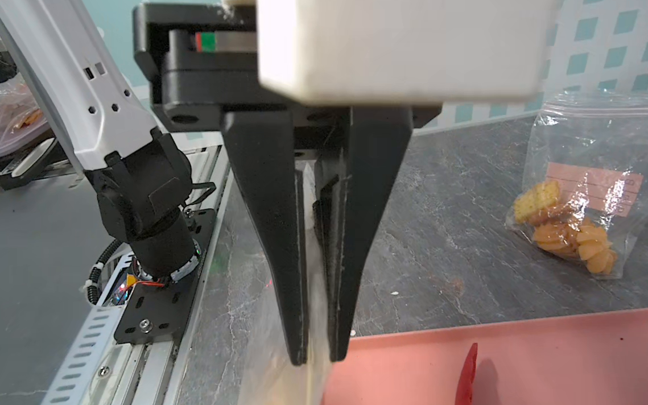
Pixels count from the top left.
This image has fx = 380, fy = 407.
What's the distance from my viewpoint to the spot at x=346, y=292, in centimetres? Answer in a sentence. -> The camera is separated from the spot at x=346, y=292 by 12.7 centimetres.
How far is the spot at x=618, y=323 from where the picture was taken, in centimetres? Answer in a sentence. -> Seen from the camera, the spot at x=618, y=323 lies at a depth of 30.6 centimetres.
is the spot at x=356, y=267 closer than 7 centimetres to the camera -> no
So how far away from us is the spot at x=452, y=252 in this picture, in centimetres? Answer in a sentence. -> The camera is separated from the spot at x=452, y=252 by 40.5 centimetres.
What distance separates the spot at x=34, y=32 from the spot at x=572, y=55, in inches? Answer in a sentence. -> distance from the spot at x=34, y=32 to the spot at x=572, y=55 is roughly 28.8 inches
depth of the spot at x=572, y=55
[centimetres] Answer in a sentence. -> The range from the camera to the spot at x=572, y=55 is 65.8 centimetres.
